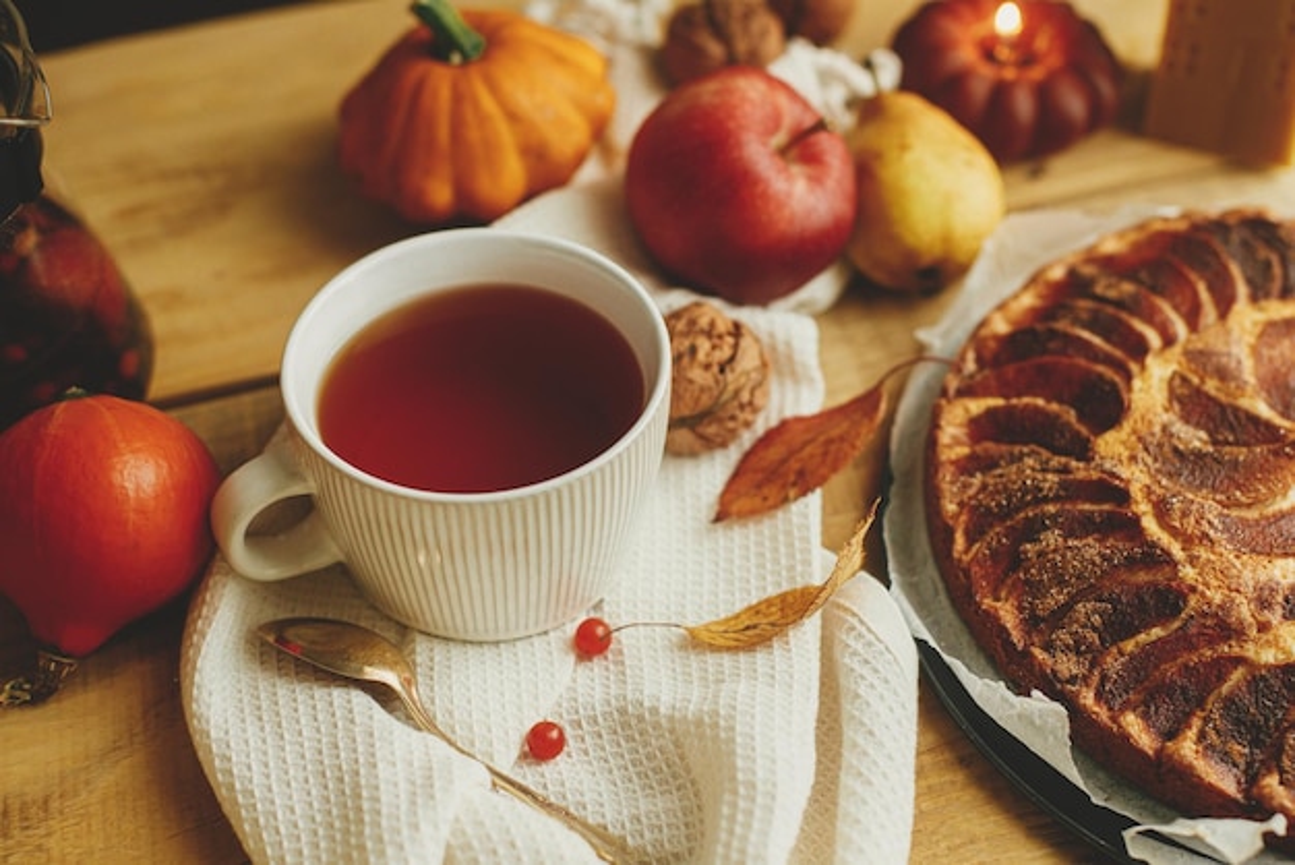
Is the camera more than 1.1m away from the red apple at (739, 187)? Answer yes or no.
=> no
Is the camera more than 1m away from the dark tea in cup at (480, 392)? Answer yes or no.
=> no
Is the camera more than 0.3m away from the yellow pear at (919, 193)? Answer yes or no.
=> yes
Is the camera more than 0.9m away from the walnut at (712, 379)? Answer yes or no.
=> no
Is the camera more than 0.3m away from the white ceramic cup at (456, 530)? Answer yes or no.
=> yes
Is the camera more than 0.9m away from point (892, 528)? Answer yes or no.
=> no
